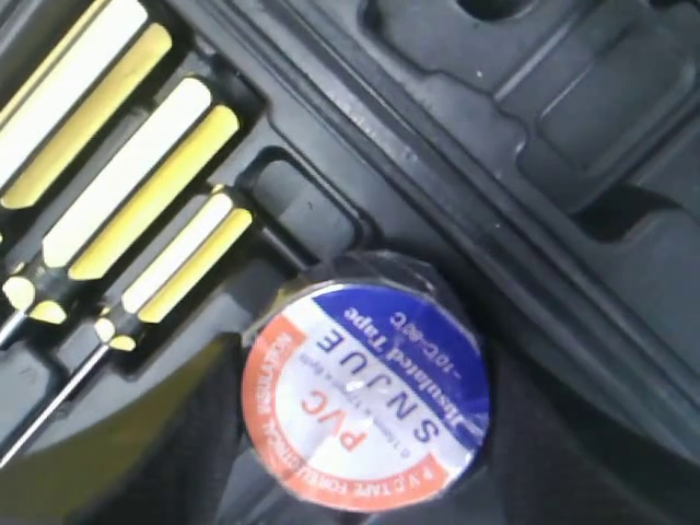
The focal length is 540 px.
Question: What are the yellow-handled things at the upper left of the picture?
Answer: Screwdrivers

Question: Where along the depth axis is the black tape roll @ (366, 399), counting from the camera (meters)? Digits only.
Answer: 0.108

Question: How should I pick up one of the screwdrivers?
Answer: Grip it by its yellow handle and lift it straight out of its slot.

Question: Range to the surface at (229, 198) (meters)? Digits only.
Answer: 0.130

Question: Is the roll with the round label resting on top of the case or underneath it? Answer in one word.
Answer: Top

